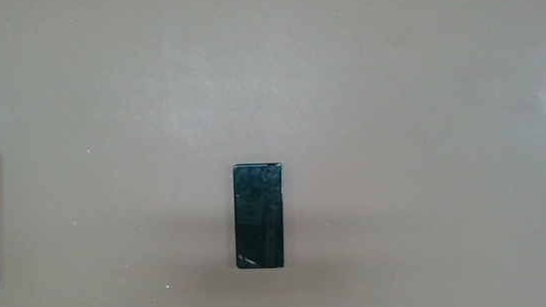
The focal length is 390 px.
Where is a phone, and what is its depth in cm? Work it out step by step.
Position in the image: (260, 215)
Opposite edges: (257, 163), (259, 267)
Span in the image = √((259 - 257)² + (267 - 163)²) = 104 px
Actual span ≈ 15.7 cm
Distance from the camera = focal length · actual span / span in the image = 390 · 15.7 / 104 = 58.9 cm
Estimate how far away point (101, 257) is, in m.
0.585
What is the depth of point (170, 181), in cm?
57.2
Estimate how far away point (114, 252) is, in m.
0.584
